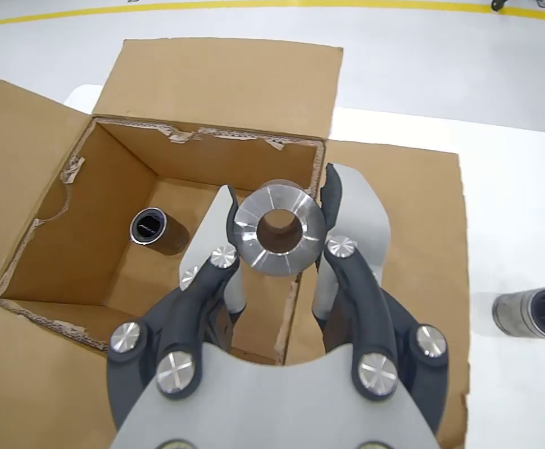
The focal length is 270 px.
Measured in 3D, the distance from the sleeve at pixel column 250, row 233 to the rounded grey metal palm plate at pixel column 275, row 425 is 63 millimeters.
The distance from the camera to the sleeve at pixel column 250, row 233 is 106 millimeters.
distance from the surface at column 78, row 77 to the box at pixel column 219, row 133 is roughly 1979 millimeters
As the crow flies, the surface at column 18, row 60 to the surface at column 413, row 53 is 2823 millimeters.
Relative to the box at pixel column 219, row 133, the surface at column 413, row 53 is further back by 957 millimeters.
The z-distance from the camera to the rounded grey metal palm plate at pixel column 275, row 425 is 54 millimeters.
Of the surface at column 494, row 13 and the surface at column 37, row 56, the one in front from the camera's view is the surface at column 494, row 13.
